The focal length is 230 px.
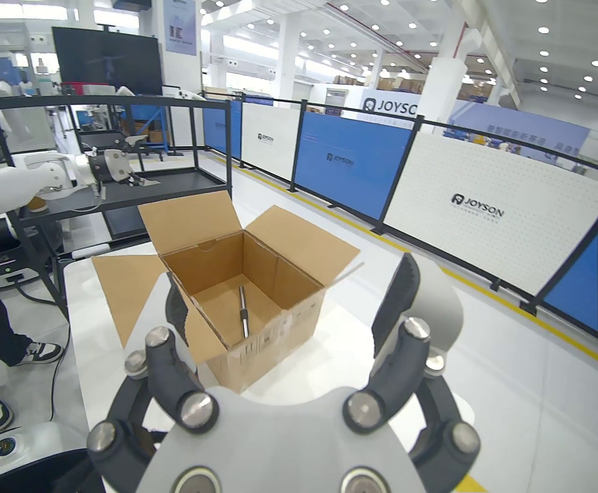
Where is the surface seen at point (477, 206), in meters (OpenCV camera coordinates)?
(1.610, -0.384, 1.864)

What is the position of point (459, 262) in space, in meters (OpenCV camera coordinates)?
(1.592, 0.119, 2.071)

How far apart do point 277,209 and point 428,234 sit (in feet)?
6.925

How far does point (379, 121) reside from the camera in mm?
2339

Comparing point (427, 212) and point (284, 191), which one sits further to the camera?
point (284, 191)

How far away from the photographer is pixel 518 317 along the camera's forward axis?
162.9 centimetres

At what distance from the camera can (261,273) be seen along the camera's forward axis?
62.5cm

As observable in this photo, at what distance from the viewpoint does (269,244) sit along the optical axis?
562 millimetres

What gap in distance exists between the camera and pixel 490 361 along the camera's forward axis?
4.230 feet

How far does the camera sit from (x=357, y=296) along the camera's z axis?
1594mm

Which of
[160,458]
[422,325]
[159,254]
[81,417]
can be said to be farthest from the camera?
[81,417]

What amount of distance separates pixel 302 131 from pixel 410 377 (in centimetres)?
322.4

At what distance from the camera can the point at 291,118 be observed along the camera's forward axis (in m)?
2.916

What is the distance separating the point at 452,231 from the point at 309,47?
237.67 inches

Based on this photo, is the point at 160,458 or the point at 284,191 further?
the point at 284,191

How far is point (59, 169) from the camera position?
46.9 cm

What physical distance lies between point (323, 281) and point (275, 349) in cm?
15.8

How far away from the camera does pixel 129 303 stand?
34.1 centimetres

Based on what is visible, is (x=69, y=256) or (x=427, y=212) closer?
(x=69, y=256)

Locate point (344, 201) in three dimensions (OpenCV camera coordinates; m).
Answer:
(0.642, -0.576, 2.746)

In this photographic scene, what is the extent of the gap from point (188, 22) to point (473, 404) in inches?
215.39

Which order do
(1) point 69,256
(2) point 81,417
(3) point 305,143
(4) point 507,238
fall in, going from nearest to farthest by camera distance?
(2) point 81,417
(1) point 69,256
(4) point 507,238
(3) point 305,143

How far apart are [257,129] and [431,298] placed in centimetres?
389.2
